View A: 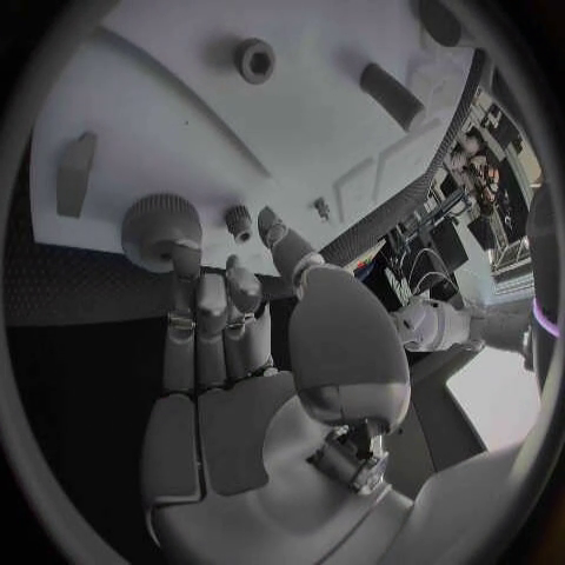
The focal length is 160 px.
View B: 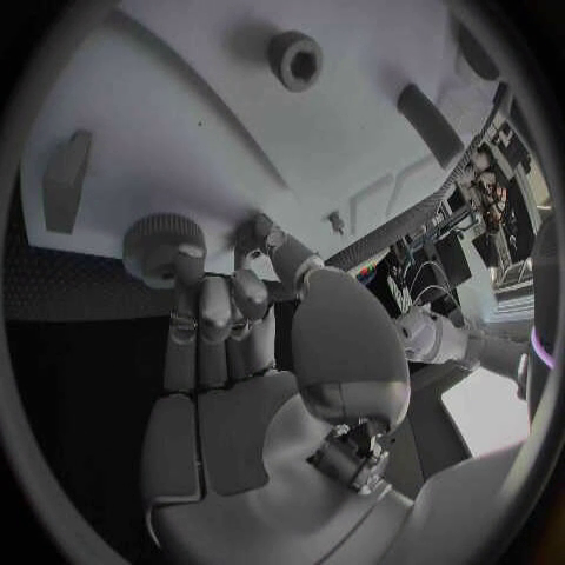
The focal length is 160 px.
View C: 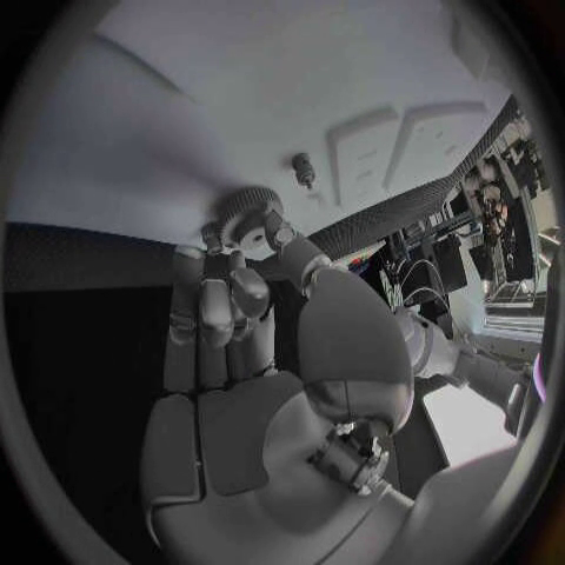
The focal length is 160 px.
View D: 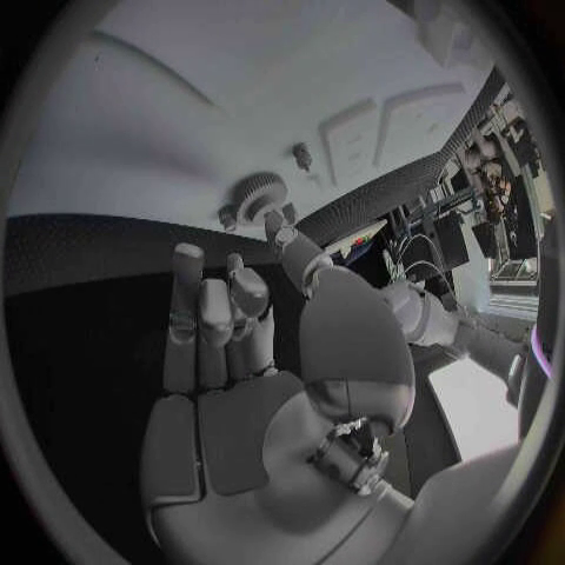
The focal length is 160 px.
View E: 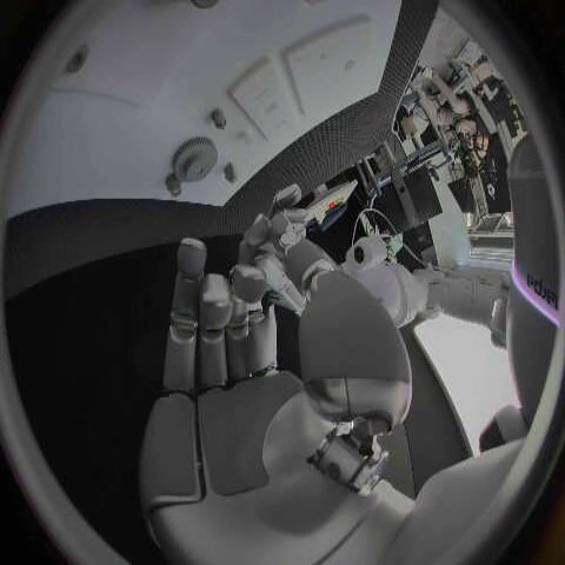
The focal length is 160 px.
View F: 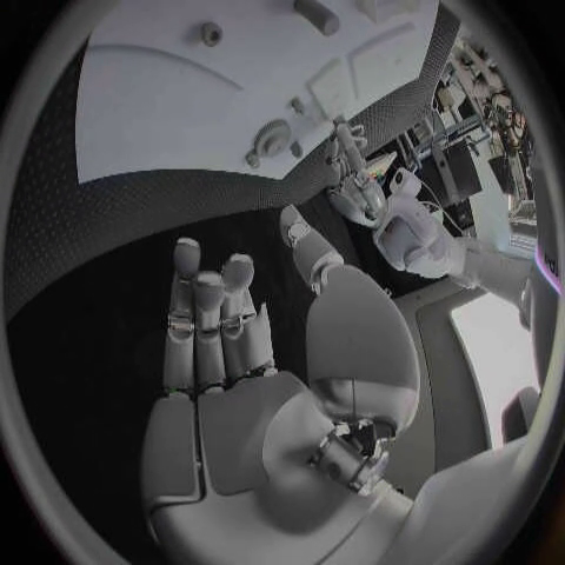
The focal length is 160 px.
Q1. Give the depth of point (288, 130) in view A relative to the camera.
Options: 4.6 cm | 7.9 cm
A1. 7.9 cm

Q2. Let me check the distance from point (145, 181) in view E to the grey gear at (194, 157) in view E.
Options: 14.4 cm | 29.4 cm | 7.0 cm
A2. 7.0 cm

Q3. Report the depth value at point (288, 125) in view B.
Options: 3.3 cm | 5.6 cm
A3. 5.6 cm

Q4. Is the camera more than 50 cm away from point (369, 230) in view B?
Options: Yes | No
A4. No

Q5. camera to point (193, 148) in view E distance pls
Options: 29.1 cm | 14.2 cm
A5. 14.2 cm

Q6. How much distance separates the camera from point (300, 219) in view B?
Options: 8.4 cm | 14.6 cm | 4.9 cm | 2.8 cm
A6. 14.6 cm

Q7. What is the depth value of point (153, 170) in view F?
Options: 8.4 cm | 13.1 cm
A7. 13.1 cm

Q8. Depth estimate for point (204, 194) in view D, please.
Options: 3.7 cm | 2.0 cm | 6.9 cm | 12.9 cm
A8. 12.9 cm

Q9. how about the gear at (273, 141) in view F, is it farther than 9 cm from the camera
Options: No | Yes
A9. Yes

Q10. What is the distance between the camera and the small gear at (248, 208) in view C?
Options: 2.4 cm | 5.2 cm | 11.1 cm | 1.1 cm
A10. 11.1 cm

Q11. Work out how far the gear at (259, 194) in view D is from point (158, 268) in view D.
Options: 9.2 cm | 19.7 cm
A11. 19.7 cm

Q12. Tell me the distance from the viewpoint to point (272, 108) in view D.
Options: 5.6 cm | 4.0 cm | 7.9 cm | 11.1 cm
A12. 7.9 cm

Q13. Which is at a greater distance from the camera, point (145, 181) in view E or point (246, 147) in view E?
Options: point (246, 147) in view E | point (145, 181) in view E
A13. point (246, 147) in view E

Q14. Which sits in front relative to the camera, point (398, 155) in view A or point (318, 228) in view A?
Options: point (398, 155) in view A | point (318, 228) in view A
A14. point (398, 155) in view A

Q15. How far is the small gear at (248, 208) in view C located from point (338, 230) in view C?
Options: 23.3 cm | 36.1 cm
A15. 23.3 cm

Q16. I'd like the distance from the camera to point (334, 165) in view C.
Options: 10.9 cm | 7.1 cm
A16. 10.9 cm

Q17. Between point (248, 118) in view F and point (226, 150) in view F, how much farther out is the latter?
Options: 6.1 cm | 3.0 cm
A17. 3.0 cm

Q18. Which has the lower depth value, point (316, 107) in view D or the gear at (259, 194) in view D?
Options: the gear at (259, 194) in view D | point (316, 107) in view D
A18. point (316, 107) in view D

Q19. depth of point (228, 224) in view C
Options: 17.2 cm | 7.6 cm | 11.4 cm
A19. 11.4 cm

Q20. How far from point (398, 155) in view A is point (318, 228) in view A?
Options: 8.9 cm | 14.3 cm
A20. 14.3 cm

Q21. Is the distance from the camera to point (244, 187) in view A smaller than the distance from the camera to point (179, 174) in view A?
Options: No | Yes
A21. No

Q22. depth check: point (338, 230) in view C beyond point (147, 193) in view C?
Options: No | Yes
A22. Yes

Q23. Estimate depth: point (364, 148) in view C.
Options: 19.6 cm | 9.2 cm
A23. 9.2 cm

